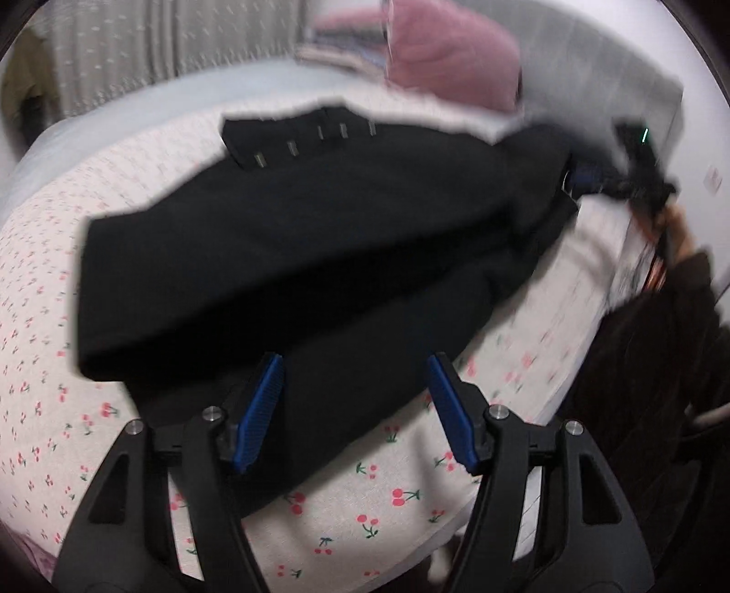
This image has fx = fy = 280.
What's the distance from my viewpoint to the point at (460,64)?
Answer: It's about 57.0 cm away.
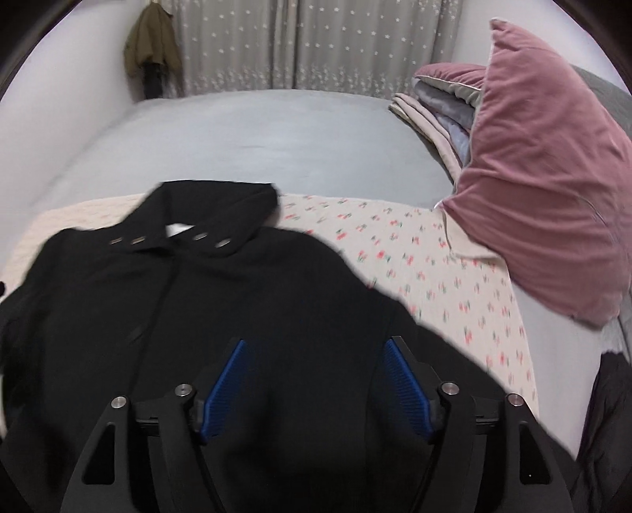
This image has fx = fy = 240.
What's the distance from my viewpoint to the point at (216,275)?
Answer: It's about 22.8 cm away.
